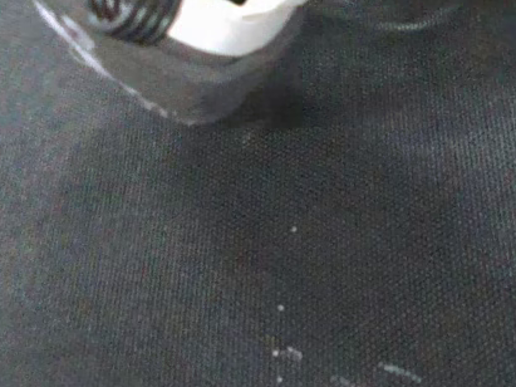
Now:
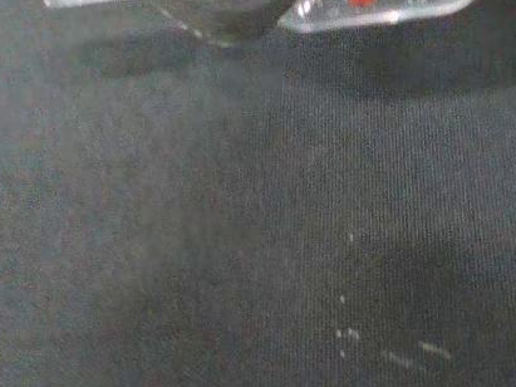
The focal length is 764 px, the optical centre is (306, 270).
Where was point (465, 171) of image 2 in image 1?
[438, 146]
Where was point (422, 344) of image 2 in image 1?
[384, 366]
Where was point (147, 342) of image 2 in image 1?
[28, 367]
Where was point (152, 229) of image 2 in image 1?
[47, 225]
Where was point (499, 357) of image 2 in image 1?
[485, 380]
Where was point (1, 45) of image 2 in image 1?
out of view
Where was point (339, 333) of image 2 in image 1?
[276, 351]
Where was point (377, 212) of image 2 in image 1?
[328, 199]
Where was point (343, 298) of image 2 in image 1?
[282, 306]
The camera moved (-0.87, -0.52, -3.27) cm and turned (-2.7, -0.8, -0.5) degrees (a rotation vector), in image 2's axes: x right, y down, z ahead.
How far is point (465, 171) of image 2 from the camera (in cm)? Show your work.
Match in image 1: (438, 146)
Lens distortion: small
Corrected for the turn = (438, 146) rotated by (2.7, 0.8, 0.5) degrees = (451, 110)
Shift in y = 110 - 171 = -61 px
Pixels from centre = 110 - 270 = -160 px
Depth = (focal length * move down - pixels from centre * move ahead) / shift = (764 * (-0.52) - (-160) * (-3.27)) / (-61) = (-397.28 - 523.2) / (-61) = -920.48 / (-61) = 15.1 cm
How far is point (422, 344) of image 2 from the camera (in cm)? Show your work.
Match in image 1: (384, 366)
Lens distortion: small
Corrected for the turn = (384, 366) rotated by (2.7, 0.8, 0.5) degrees = (394, 330)
Shift in x = 394 - 422 = -28 px
Pixels from centre = 394 - 306 = 88 px
Depth = (focal length * move right - pixels from centre * move ahead) / shift = (764 * (-0.87) - 88 * (-3.27)) / (-28) = (-664.68 - (-287.76)) / (-28) = -376.92 / (-28) = 13.5 cm
